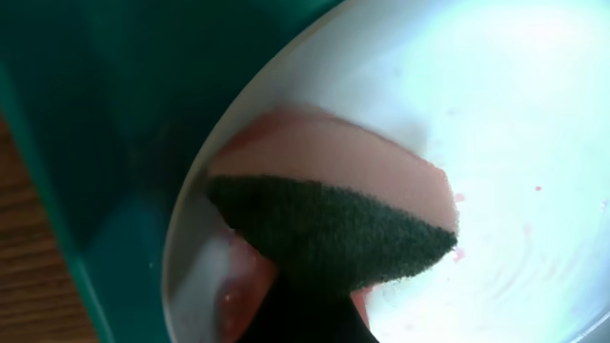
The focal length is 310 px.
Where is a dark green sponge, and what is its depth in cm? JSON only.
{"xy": [346, 243], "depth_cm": 7.2}
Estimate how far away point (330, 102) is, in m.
0.080
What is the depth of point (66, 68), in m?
0.073
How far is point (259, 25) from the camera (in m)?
0.075
